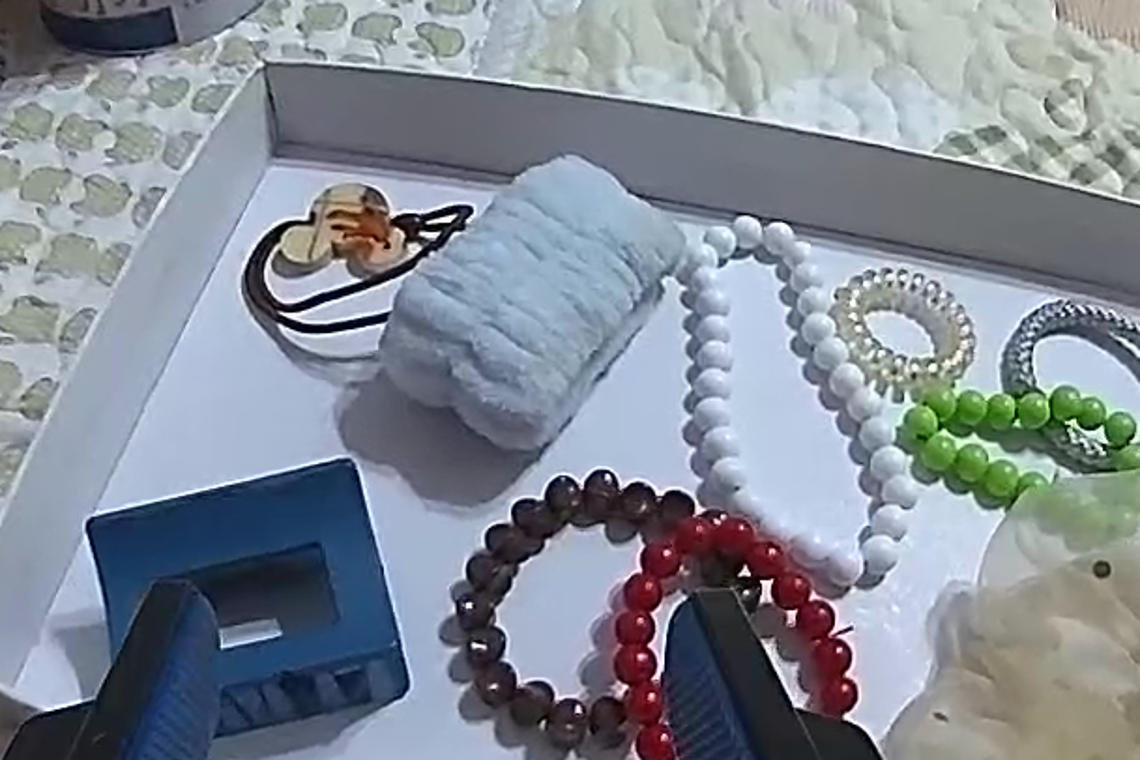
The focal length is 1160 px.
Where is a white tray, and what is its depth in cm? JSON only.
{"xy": [186, 394], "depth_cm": 31.3}
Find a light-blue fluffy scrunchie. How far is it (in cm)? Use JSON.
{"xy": [508, 326], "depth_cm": 27.3}
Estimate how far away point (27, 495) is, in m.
0.26
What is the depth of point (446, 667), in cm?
26.0
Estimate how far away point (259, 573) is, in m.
0.26
